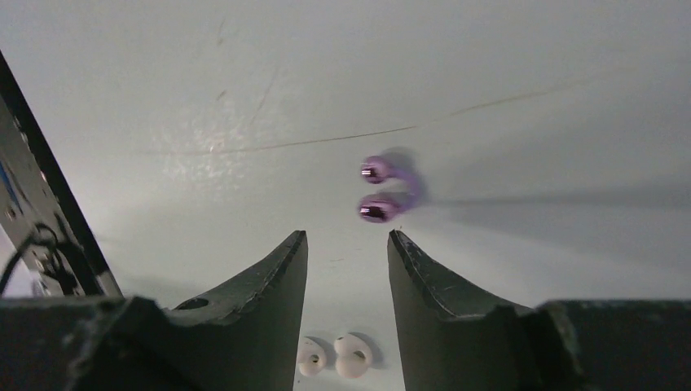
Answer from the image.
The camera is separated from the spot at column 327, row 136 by 6.5 in.
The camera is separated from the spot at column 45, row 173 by 11.2 in.
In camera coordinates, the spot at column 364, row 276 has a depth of 7.5 in.
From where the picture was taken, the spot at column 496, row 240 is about 6.0 in away.
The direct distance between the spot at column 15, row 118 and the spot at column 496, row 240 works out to 13.7 in.
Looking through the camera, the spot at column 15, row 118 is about 10.5 in away.
